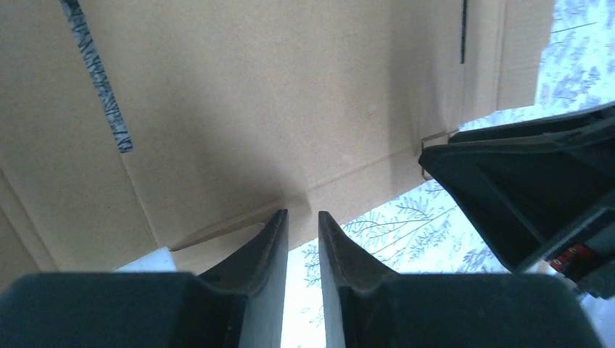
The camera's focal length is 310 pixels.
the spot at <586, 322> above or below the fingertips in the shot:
below
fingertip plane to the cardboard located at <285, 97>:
3 cm
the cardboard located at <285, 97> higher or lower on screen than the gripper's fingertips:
higher
